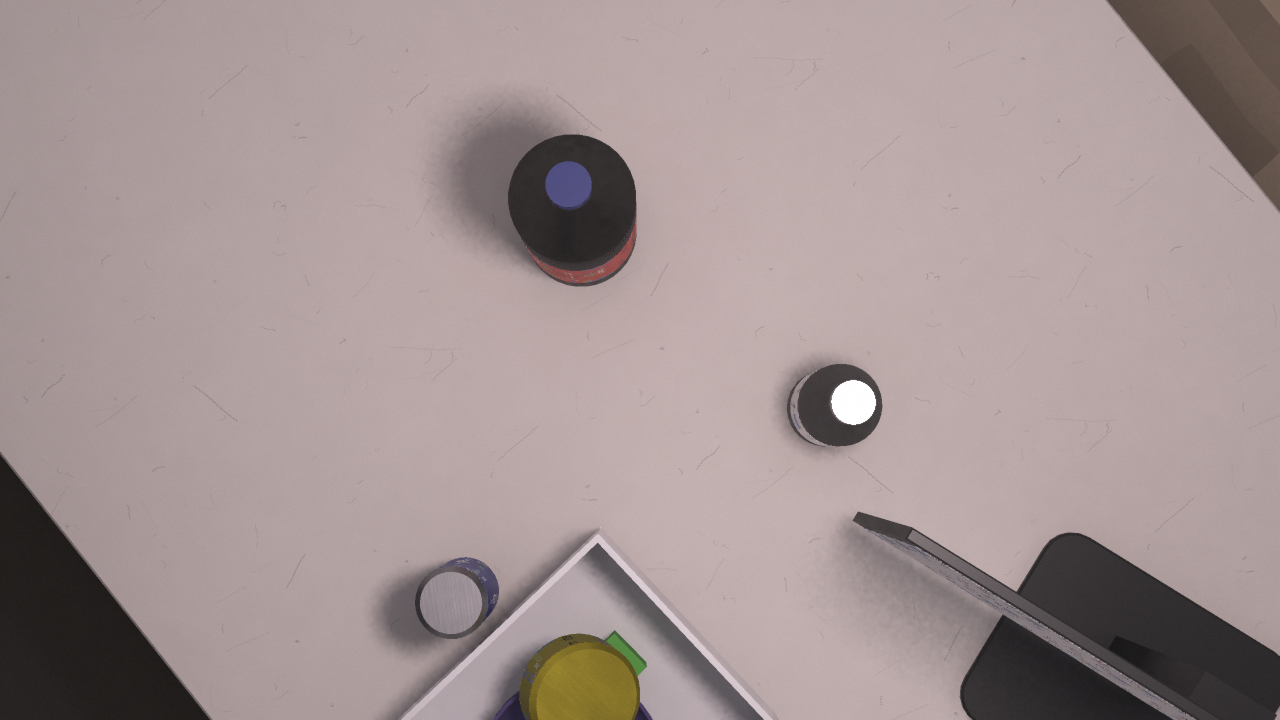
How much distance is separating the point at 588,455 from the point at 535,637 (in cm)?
14.8

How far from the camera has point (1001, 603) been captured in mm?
1367

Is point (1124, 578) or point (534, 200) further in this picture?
point (1124, 578)

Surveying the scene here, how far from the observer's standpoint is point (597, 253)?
149.4cm

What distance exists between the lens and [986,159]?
5.688ft

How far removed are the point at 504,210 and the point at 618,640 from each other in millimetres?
350

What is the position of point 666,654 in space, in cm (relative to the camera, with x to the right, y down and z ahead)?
(2.1, 23.1, 171.5)

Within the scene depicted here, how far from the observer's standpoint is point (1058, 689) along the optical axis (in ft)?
5.60

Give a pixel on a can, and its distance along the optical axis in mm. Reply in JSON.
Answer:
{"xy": [456, 597], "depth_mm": 1586}

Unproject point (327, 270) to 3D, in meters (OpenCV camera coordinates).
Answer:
(-0.247, -0.071, 1.730)

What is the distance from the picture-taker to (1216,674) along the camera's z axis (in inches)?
67.24

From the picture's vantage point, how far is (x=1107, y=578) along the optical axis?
1.71 metres

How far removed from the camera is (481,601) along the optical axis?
5.204 feet

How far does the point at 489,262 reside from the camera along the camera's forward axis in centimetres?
173.0

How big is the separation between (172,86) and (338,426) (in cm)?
30.1

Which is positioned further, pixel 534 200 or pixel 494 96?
pixel 494 96

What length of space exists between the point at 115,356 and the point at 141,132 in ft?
0.59
